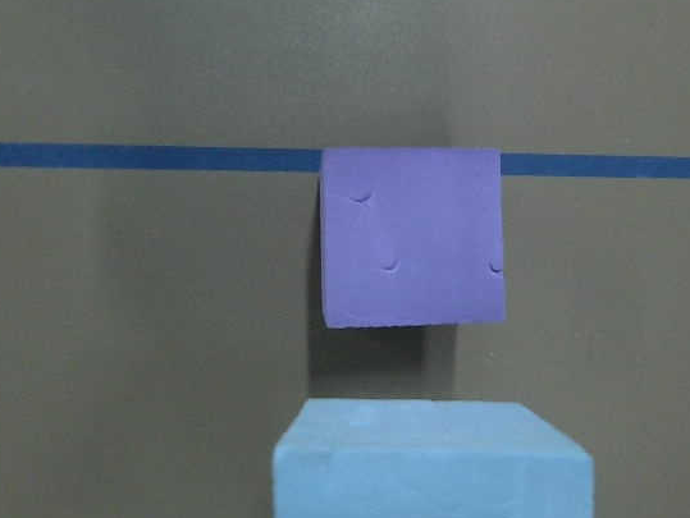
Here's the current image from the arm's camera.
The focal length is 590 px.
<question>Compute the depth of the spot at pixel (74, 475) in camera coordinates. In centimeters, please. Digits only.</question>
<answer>24.7</answer>
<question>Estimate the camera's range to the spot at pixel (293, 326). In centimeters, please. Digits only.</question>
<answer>25.4</answer>
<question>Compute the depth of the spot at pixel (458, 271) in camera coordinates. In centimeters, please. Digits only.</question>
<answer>19.8</answer>
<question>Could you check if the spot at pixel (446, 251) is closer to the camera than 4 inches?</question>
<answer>No</answer>
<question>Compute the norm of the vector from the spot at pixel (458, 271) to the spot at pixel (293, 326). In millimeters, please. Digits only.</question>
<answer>86</answer>
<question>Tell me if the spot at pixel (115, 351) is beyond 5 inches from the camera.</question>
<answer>Yes</answer>
